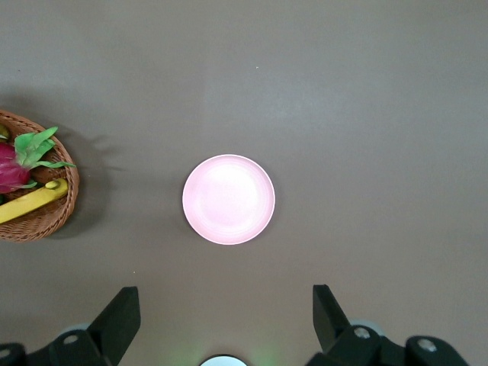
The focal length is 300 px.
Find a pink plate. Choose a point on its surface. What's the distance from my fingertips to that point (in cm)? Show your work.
Where the fingertips would meet: pixel (226, 291), depth ≈ 16.4 cm
Pink plate: pixel (228, 200), depth ≈ 64.5 cm
Forward = object depth - fingertip depth = 64.5 - 16.4 = 48.1 cm
Right of the fingertips ≈ -2.7 cm
Down from the fingertips ≈ -2.5 cm
Straight-line distance = √(forward² + right² + down²) = √(48.1² + (-2.7)² + (-2.5)²) = 48.2 cm
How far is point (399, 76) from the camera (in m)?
0.63
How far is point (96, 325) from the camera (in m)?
0.12
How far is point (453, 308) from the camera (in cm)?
71.5
